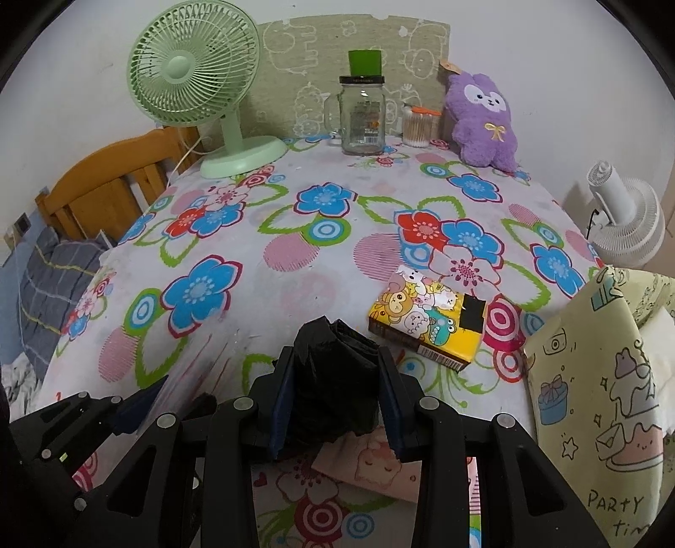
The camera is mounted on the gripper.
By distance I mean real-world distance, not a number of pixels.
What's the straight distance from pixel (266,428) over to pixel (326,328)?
4.9 cm
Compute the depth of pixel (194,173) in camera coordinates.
42.4 cm
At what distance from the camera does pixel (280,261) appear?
23.2 cm
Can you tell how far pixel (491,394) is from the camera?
14.0 cm
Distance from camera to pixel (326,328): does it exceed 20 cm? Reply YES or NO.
NO
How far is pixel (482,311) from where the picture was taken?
15.6 cm
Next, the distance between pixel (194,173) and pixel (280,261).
36.2 cm
